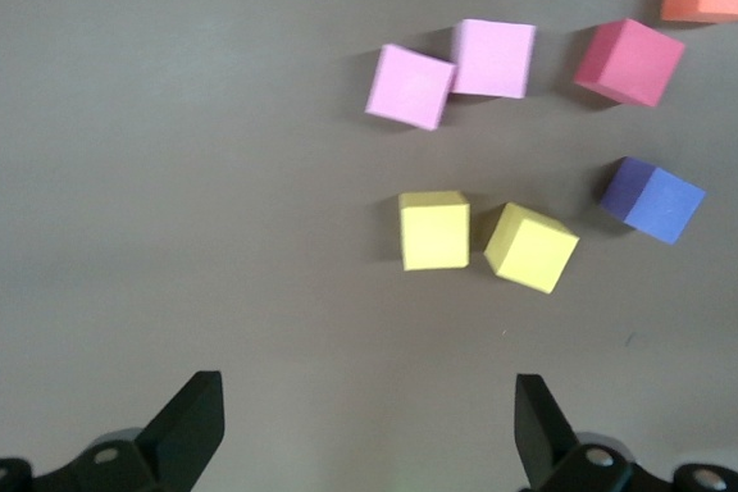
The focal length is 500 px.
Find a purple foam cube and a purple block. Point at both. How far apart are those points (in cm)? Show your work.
Purple foam cube: pixel (654, 201), depth ≈ 47.6 cm
Purple block: pixel (411, 83), depth ≈ 43.7 cm
Offset in the image plane ≈ 25.6 cm
Depth offset = 47.6 - 43.7 = 3.9 cm
Total distance = √(offset in the image plane² + depth offset²) = √(25.6² + 3.9²) = 25.9 cm
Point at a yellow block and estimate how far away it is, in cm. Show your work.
Position in the image: (531, 246)
Edge pixels: (494, 233), (565, 265)
Size in the image = √((565 - 494)² + (265 - 233)²) = 78 px
True size ≈ 7.9 cm
Distance from the camera = focal length × true size / size in the image = 500 × 7.9 / 78 = 50.6 cm
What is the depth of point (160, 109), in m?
0.491
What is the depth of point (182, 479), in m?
0.126
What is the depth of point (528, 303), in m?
0.566
